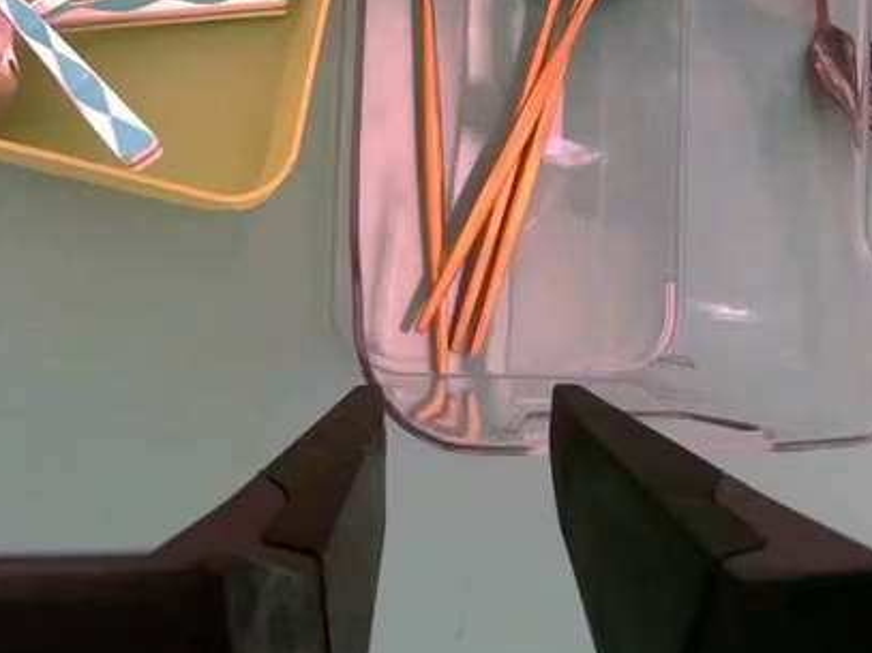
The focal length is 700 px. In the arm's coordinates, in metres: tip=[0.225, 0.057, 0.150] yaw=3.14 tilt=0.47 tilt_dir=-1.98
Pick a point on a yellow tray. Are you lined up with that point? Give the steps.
Yellow tray: at (215, 78)
Where the gripper would land: (344, 388)
Gap right in the image ~ -0.048 m
Gap up in the image ~ 0.112 m
Image right, in the arm's axes = (cos(yaw), sin(yaw)) = (cos(3.14), sin(3.14)) = (-1.000, 0.002)
Image up, in the arm's axes = (-sin(yaw), cos(yaw)) = (-0.002, -1.000)
Move = gap right * image right + gap up * image up = -0.048 * (-1.000, 0.002) + 0.112 * (-0.002, -1.000) = (0.048, -0.112) m
New position = tip + move = (0.225, 0.057) + (0.048, -0.112) = (0.273, -0.055) m
Distance to move = sqrt(0.048**2 + (-0.112)**2) = 0.122 m
Lined up (within 0.02 m)? 0.122 >= 0.02, so no
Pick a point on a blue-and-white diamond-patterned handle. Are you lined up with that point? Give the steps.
Blue-and-white diamond-patterned handle: at (133, 142)
Where the gripper would land: (344, 388)
Gap right in the image ~ -0.066 m
Gap up in the image ~ 0.071 m
Image right, in the arm's axes = (cos(yaw), sin(yaw)) = (cos(3.14), sin(3.14)) = (-1.000, 0.002)
Image up, in the arm's axes = (-sin(yaw), cos(yaw)) = (-0.002, -1.000)
Move = gap right * image right + gap up * image up = -0.066 * (-1.000, 0.002) + 0.071 * (-0.002, -1.000) = (0.066, -0.071) m
New position = tip + move = (0.225, 0.057) + (0.066, -0.071) = (0.291, -0.014) m
Distance to move = sqrt(0.066**2 + (-0.071)**2) = 0.097 m
Lined up (within 0.02 m)? 0.097 >= 0.02, so no
